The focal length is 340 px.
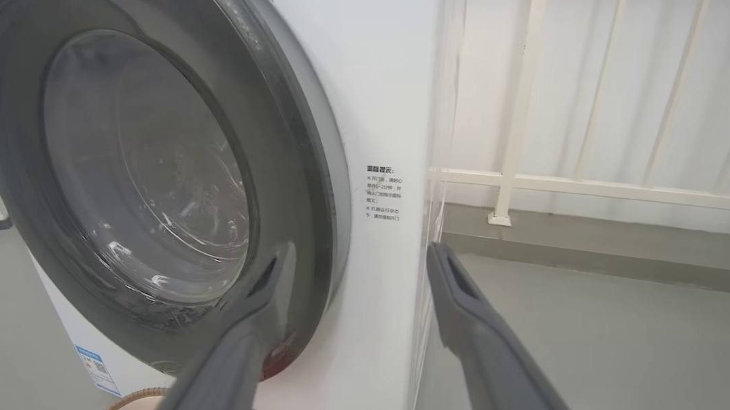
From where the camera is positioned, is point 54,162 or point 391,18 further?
point 54,162

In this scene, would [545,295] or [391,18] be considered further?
[545,295]

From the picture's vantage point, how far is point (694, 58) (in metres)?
1.019

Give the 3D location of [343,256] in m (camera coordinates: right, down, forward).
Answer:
(-0.020, 0.047, 0.299)

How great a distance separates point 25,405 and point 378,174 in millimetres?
862

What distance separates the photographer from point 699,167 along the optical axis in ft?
3.572

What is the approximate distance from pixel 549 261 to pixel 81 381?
1.286 meters

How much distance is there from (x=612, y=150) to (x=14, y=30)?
1446 millimetres

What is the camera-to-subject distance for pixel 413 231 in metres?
0.289

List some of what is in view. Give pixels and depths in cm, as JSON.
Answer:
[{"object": "white railing", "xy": [527, 89], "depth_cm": 106.5}, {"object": "door", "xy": [4, 178], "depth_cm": 37.9}]

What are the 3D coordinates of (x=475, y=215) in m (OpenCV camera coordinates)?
(0.411, 0.041, 1.275)

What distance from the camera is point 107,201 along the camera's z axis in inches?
17.25

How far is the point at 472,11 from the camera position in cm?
111.8

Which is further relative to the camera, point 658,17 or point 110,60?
point 658,17

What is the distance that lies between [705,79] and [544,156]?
48.2 cm

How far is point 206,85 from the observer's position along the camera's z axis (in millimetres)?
253

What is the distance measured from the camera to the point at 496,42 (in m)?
1.129

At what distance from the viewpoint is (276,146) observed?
242 mm
